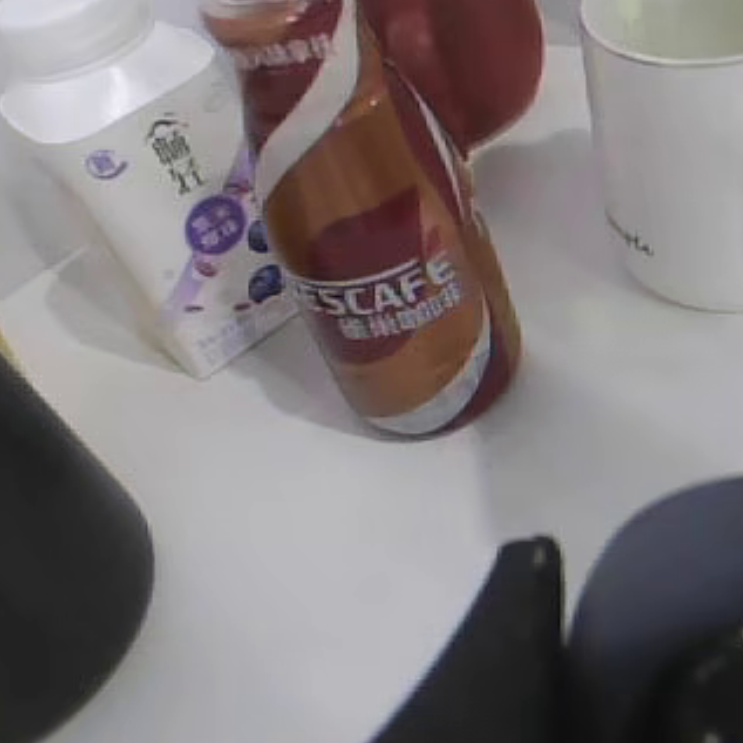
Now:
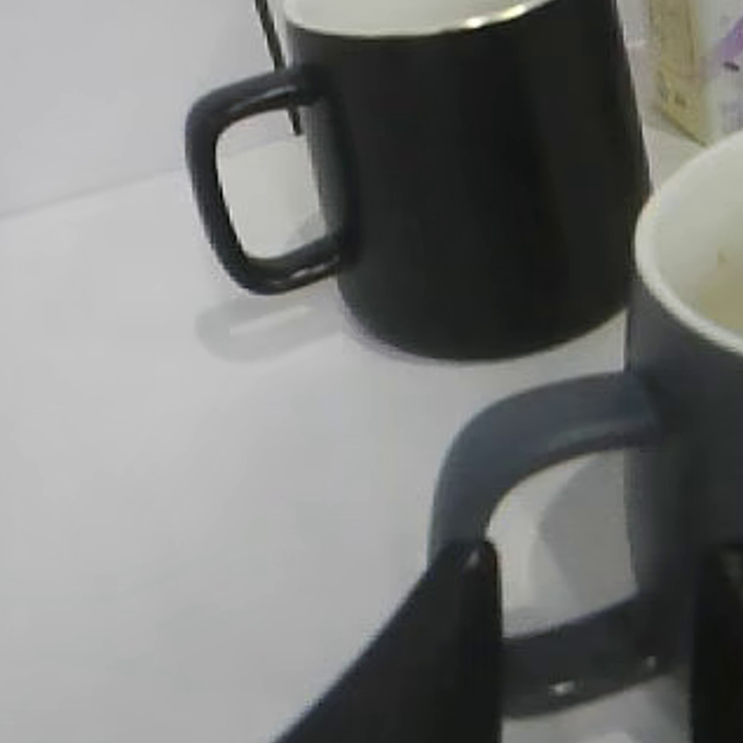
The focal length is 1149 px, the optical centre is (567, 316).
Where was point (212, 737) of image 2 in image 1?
out of view
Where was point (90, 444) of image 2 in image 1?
out of view
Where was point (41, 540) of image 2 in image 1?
out of view
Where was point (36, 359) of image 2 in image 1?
out of view
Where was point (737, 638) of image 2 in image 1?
on the gripper
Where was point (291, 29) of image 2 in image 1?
out of view
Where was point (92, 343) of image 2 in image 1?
out of view
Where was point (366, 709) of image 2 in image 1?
on the gripper
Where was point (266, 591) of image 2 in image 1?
out of view
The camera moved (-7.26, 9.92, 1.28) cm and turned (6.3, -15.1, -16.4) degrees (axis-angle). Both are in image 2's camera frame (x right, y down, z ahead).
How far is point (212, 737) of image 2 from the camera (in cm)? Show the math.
Same point in image 1: out of view, so can't triangulate
Depth by eye ≈ 20.5 cm
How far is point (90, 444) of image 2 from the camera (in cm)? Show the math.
Same point in image 1: out of view, so can't triangulate
Depth by eye ≈ 28.6 cm
